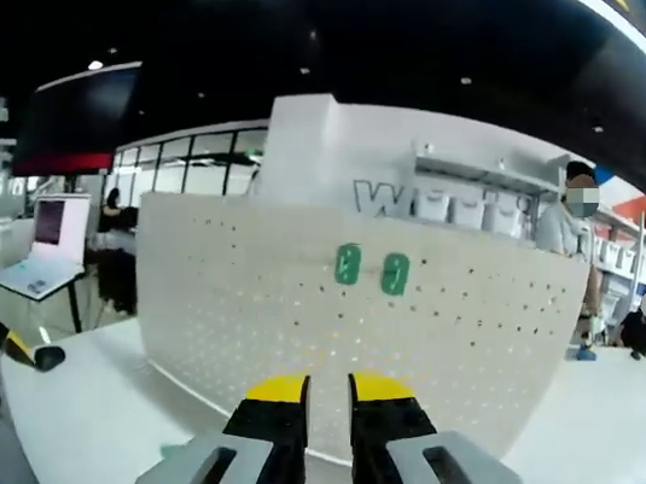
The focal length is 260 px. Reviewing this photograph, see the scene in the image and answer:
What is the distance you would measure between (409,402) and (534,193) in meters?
2.973

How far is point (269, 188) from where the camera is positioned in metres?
2.808

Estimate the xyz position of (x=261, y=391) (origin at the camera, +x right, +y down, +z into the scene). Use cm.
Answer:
(-2.4, 5.6, 8.3)

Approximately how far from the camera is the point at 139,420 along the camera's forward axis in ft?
0.869

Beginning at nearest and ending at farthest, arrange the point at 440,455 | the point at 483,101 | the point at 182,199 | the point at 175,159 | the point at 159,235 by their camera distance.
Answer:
the point at 440,455 → the point at 182,199 → the point at 159,235 → the point at 483,101 → the point at 175,159

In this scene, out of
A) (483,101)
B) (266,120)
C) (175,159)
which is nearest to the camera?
(483,101)

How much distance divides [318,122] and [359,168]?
0.697 m

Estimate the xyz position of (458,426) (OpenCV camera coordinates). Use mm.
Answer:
(175, 237, 232)

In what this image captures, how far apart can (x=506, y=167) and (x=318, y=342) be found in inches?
115.27

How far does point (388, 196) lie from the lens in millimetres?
2667

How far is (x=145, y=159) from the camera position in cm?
448.1

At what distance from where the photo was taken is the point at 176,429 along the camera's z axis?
0.284m

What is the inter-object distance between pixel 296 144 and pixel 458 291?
276.9cm

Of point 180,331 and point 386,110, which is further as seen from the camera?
point 386,110

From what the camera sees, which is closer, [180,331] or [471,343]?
[471,343]

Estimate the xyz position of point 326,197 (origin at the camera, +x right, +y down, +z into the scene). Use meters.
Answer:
(0.040, -0.506, 2.871)

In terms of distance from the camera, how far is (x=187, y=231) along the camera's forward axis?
35.7 centimetres

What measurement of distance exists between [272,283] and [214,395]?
260 mm

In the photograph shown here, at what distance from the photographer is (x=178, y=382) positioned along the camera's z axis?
39.9 centimetres

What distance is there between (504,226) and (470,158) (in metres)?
0.970

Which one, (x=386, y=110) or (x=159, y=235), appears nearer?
(x=159, y=235)

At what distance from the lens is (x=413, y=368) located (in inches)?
9.96

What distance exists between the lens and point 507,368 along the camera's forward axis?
0.702 feet
